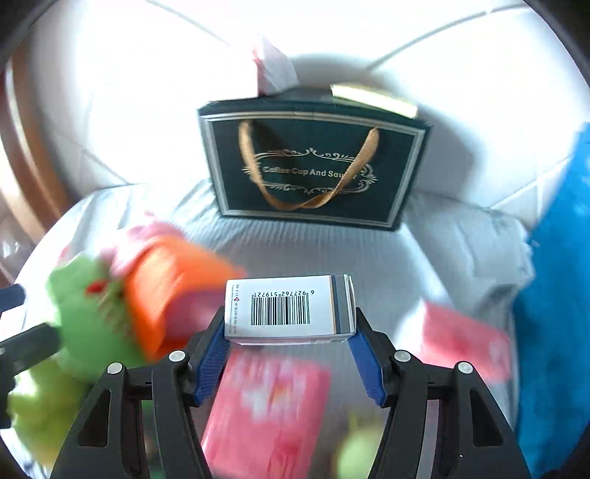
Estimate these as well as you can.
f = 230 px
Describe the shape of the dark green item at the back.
It is a rectangular box shape.

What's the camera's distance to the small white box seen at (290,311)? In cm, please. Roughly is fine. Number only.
10

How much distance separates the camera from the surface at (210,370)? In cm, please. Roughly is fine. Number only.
8

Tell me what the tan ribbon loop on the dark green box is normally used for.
It is normally used as a handle for carrying the box.

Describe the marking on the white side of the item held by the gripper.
It has a barcode of black vertical lines with digits printed above it.

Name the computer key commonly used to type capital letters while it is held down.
The Shift key

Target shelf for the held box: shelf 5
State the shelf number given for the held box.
The held box should go on shelf 5.

